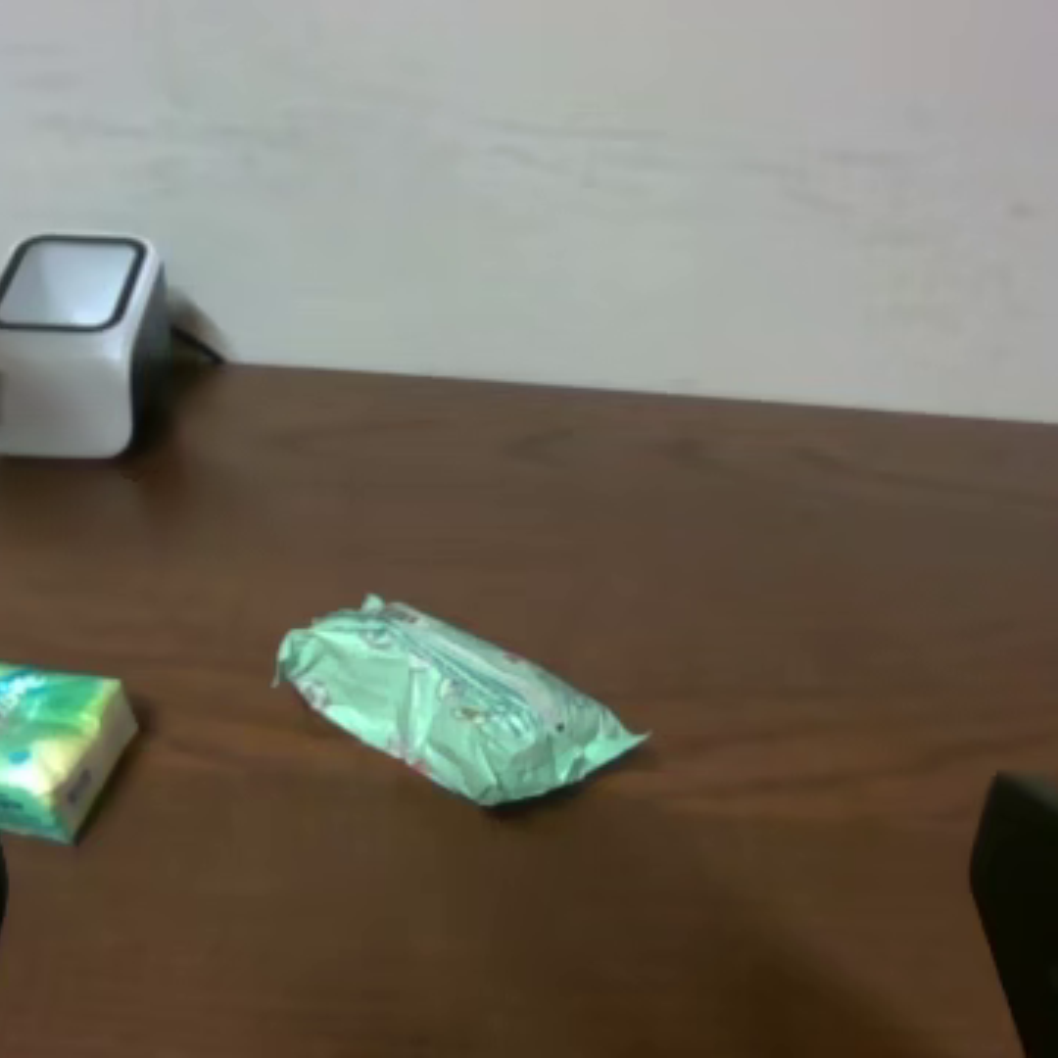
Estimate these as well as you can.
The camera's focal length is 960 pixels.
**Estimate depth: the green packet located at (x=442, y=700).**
Approx. 0.31 m

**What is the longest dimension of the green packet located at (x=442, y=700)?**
Approx. 0.11 m

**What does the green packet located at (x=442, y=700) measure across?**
Approx. 0.05 m

